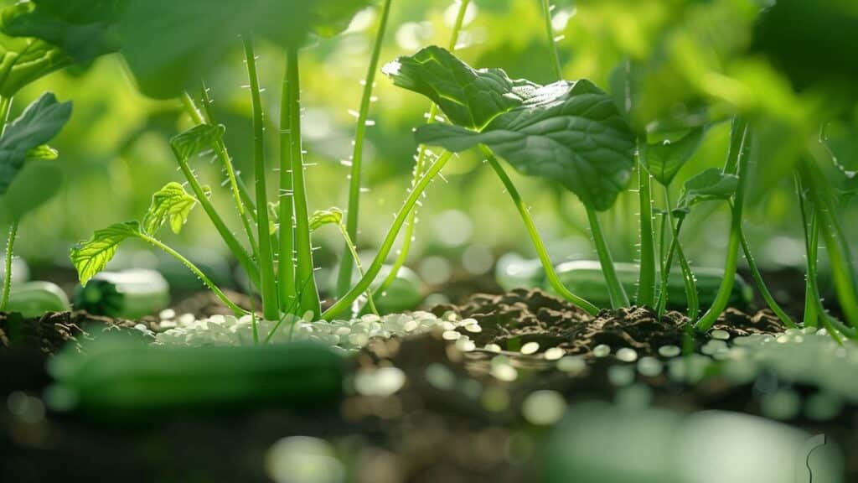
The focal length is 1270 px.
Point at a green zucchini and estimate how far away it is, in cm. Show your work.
Position in the image: (189, 376)
Edges: (48, 389), (344, 371)
Apparent span = √((344 - 48)² + (389 - 371)²) = 297 px
Actual span ≈ 16.3 cm
Distance from the camera = focal length × actual span / apparent span = 1270 × 16.3 / 297 = 69.7 cm
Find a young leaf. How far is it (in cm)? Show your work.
Position in the image: (526, 123)
Edges: (387, 68), (631, 166)
Apparent span = √((631 - 387)² + (166 - 68)²) = 263 px
Actual span ≈ 17.7 cm
Distance from the camera = focal length × actual span / apparent span = 1270 × 17.7 / 263 = 85.5 cm
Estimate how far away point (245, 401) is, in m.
0.70
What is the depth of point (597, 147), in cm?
83.9
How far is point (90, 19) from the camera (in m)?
0.92
